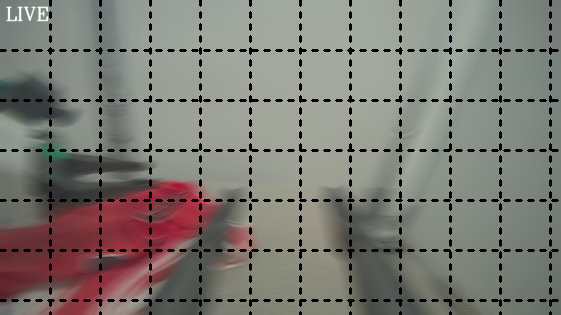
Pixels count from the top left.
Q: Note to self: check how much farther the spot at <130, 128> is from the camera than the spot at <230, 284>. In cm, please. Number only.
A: 40.6
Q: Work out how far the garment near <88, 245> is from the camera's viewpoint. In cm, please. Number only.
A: 22.6
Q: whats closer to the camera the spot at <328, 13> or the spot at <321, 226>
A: spot at <321, 226>
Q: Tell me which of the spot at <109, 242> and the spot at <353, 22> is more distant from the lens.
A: spot at <353, 22>
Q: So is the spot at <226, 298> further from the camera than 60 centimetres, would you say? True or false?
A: False.
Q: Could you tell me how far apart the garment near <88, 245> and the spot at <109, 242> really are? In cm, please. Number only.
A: 2.0
